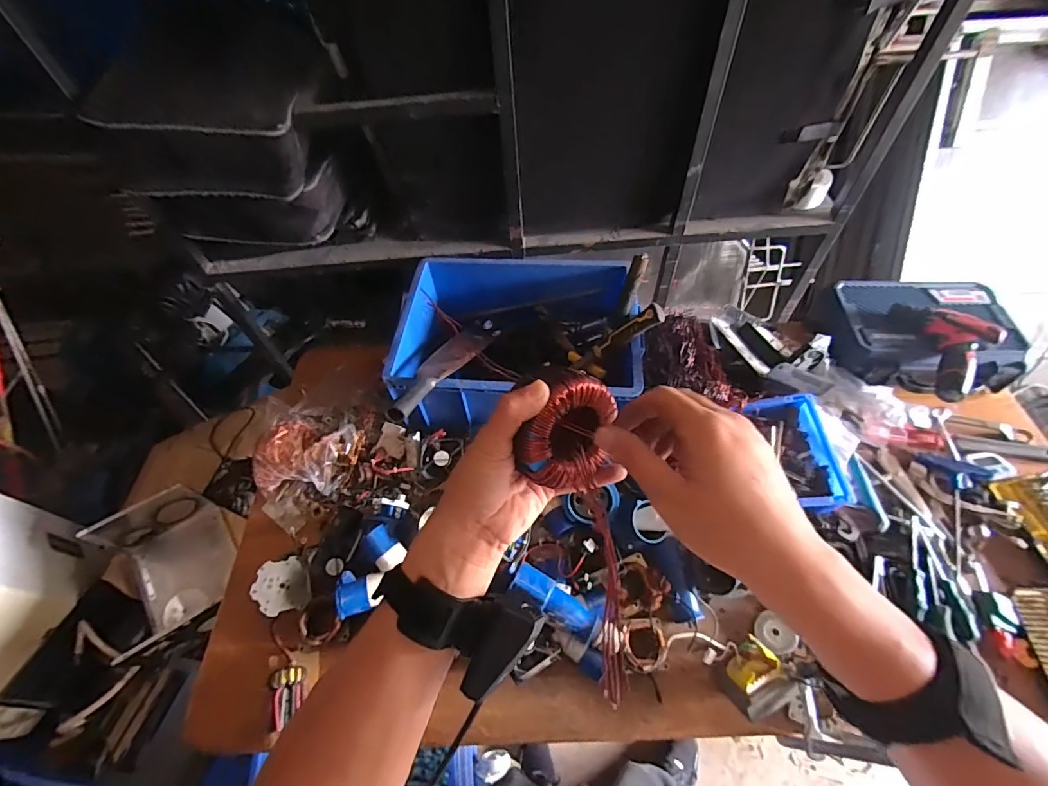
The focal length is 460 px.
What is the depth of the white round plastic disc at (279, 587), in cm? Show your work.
Endpoints: (249, 589), (310, 589)
Actual span: about 10.3 cm
Apparent span = 310 - 249 = 61 px
Depth = focal length * actual span / apparent span = 460 * 10.3 / 61 = 77.7 cm
